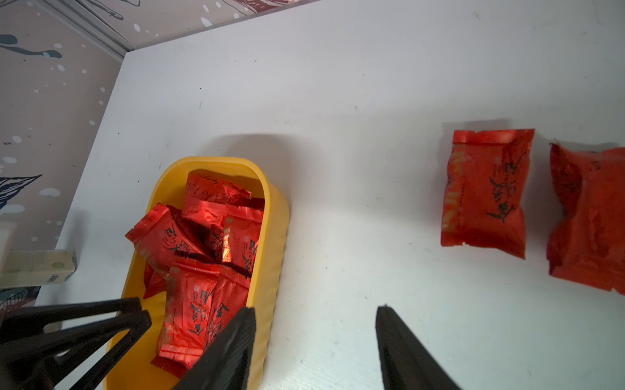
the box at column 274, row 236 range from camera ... 0.21 m.
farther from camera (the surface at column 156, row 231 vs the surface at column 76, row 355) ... The surface at column 156, row 231.
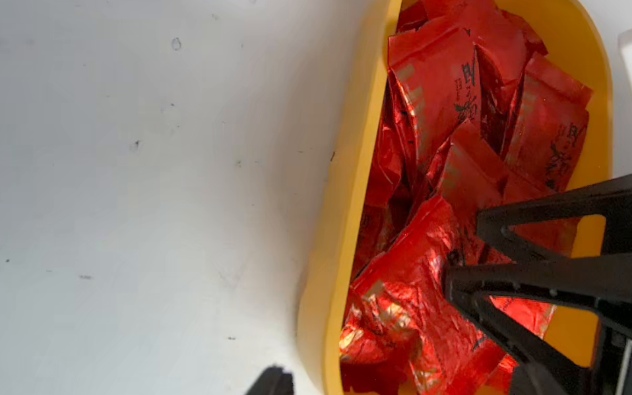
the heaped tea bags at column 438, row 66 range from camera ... 0.19 m.
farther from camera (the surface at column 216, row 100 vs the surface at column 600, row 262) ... The surface at column 216, row 100.
